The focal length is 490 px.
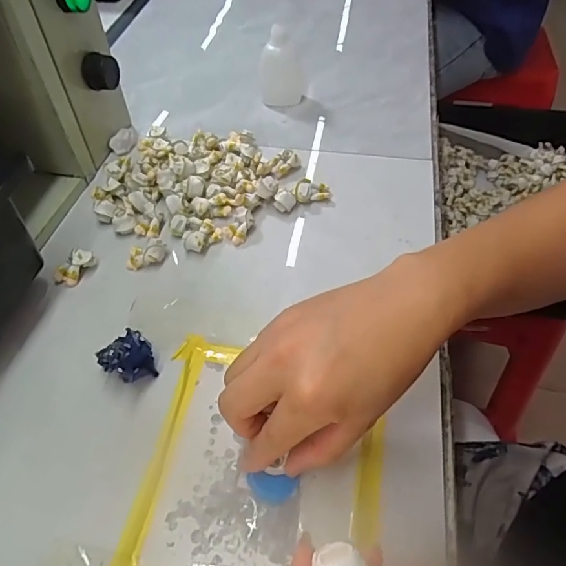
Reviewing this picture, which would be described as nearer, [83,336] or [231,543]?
[231,543]

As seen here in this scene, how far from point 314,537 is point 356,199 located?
0.271m

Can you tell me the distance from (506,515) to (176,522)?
264 mm

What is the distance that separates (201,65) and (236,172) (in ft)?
0.735

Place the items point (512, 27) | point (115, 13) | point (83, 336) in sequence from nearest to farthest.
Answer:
point (83, 336)
point (115, 13)
point (512, 27)

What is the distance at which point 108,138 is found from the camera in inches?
18.51

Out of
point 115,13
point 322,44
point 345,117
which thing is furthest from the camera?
point 115,13

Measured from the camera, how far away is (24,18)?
0.341 meters

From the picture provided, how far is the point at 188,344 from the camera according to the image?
13.39 inches

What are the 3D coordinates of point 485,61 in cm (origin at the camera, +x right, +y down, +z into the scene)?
(44.3, -48.5, 104.2)

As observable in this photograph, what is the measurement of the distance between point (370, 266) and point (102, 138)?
28.4 centimetres

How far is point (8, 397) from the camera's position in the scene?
1.088 feet

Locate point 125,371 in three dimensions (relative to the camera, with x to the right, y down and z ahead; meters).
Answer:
(-0.096, 0.054, 0.301)

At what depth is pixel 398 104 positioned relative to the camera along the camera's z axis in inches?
20.61

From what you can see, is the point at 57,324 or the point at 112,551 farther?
the point at 57,324

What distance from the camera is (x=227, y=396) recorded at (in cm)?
25.3

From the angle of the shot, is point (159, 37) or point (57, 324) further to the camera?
point (159, 37)

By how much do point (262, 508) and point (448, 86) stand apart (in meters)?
1.058

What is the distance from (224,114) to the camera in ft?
1.690

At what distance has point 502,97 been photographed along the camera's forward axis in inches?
46.51

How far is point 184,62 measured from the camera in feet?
1.914

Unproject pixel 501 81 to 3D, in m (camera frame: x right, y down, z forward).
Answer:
(0.524, -0.484, 1.144)

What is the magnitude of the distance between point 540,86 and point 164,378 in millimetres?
1223
